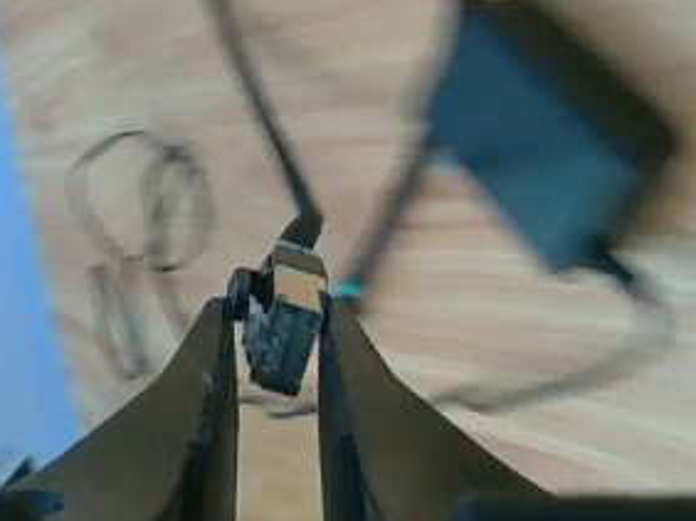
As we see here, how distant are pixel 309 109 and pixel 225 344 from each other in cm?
29.4

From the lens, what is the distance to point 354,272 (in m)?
0.405

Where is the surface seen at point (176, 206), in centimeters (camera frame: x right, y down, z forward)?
(-10.1, -3.2, 55.4)

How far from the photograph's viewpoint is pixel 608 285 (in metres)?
0.291

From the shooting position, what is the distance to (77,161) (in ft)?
2.260

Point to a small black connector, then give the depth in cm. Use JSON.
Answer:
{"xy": [282, 334], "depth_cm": 13.6}

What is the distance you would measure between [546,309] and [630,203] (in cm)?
7.4

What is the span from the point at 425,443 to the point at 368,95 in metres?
0.286

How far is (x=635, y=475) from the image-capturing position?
0.303 meters

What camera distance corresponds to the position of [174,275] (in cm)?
58.1

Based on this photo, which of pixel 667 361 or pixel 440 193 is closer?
pixel 667 361

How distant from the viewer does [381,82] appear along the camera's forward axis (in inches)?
14.08

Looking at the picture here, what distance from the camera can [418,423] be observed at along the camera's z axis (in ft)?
0.317

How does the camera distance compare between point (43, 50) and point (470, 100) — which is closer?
point (470, 100)

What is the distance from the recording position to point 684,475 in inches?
11.30

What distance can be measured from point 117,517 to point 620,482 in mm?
266

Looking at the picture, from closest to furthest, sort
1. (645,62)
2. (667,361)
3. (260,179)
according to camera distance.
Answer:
(645,62) → (667,361) → (260,179)

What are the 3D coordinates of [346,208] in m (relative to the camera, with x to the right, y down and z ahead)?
(-0.001, -0.022, 0.401)
